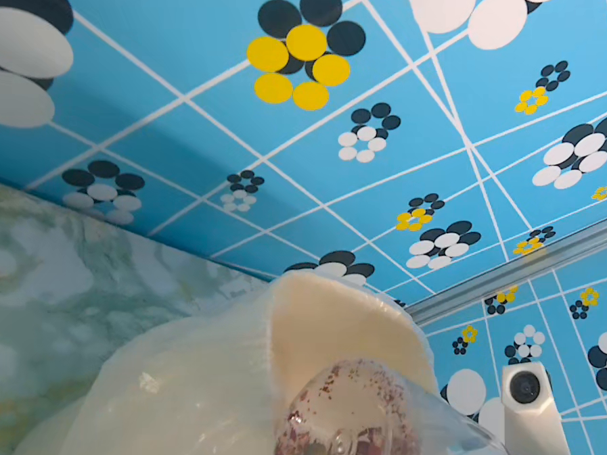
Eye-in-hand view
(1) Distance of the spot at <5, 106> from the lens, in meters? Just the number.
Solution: 0.451
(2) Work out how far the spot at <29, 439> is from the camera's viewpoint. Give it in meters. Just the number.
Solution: 0.382
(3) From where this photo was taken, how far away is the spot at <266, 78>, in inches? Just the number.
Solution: 17.2
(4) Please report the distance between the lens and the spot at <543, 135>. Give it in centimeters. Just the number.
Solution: 51.5
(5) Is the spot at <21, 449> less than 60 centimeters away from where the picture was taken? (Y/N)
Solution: Y
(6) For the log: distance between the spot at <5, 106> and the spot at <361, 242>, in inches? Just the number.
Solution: 16.1
